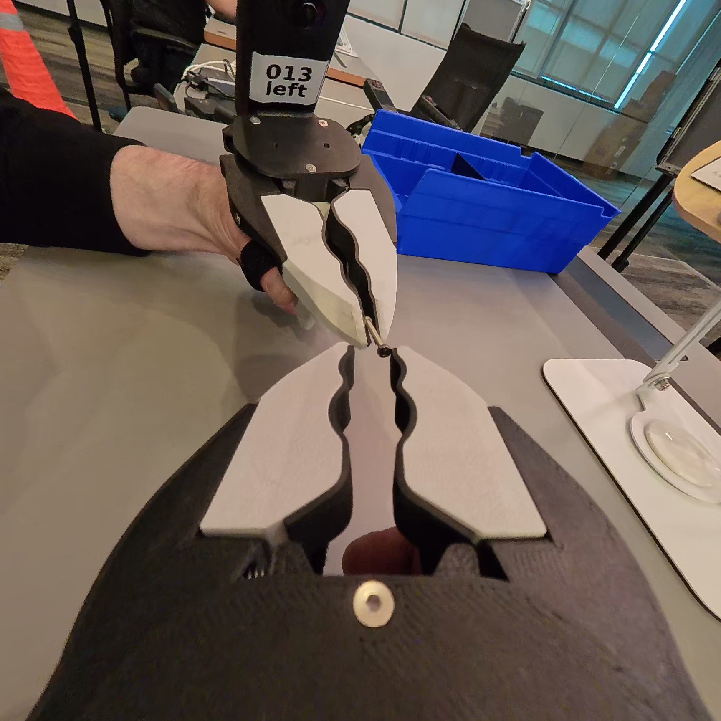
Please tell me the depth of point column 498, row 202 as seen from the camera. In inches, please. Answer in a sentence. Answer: It's roughly 14.7 inches from the lens.
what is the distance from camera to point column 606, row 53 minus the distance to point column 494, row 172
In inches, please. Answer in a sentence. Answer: It's 143.1 inches farther away.
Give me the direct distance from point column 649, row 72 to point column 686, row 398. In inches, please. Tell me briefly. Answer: Around 256.3 inches, point to point.
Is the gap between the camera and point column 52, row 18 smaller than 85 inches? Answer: no
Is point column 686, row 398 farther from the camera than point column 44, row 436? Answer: yes
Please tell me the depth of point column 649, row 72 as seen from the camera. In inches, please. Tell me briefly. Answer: Somewhere near 170.6 inches.
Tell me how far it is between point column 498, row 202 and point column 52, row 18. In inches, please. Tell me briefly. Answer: Best guess: 205.5 inches.
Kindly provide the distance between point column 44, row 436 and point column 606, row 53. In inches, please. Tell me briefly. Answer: ~255.2 inches
